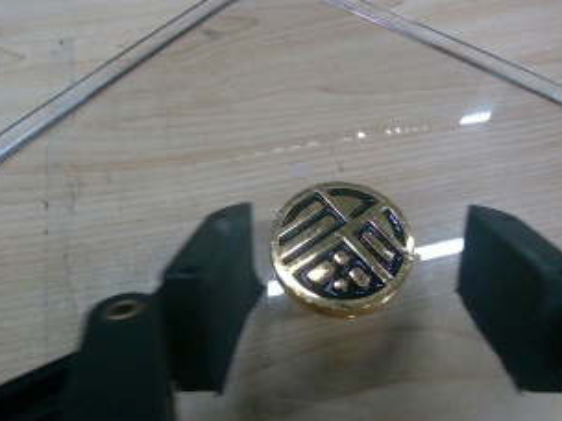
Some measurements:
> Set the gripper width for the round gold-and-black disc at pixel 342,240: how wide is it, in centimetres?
Roughly 3.1 cm.
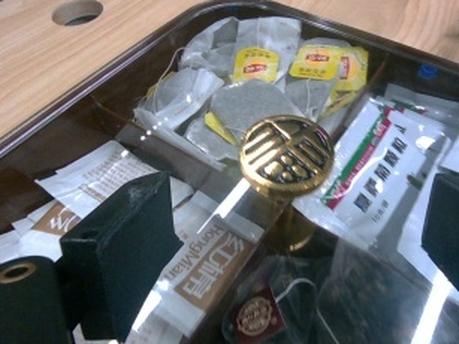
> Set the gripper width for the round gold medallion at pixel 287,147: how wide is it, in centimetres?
Roughly 3.1 cm.
